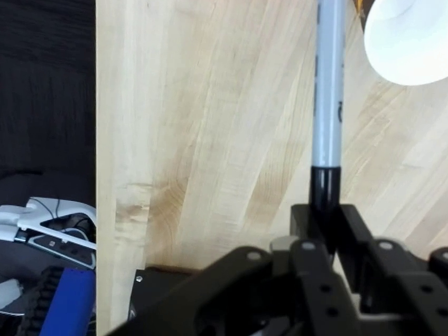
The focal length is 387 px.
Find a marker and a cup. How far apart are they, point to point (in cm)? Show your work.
Marker: pixel (328, 95), depth ≈ 16.0 cm
Cup: pixel (432, 39), depth ≈ 30.7 cm
Gap across the image ≈ 13.7 cm
Depth gap = 30.7 − 16.0 = 14.7 cm
Total distance = √(gap across the image² + depth gap²) = √(13.7² + 14.7²) = 20.1 cm
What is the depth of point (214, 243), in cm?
57.6
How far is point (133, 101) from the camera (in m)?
0.411
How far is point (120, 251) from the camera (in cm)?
57.8
